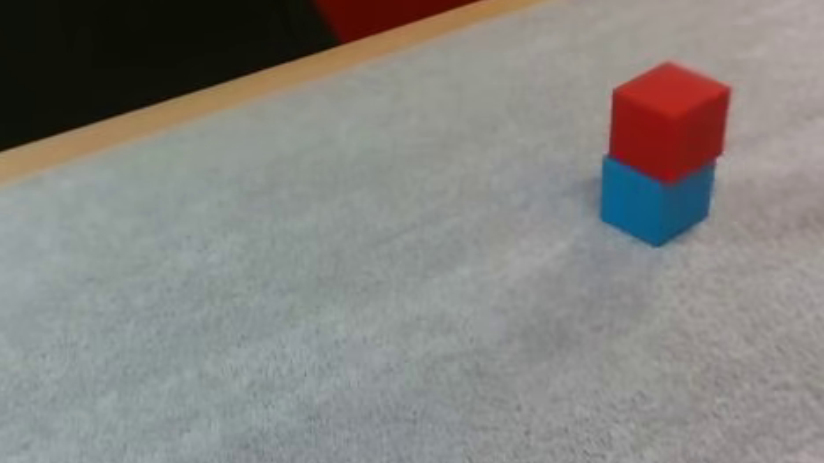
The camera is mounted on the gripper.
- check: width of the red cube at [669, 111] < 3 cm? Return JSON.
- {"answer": false}
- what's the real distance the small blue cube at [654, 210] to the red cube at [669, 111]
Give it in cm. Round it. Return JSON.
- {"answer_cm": 6}
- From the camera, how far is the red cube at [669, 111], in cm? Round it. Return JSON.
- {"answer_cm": 48}
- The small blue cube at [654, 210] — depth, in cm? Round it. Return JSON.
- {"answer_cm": 52}
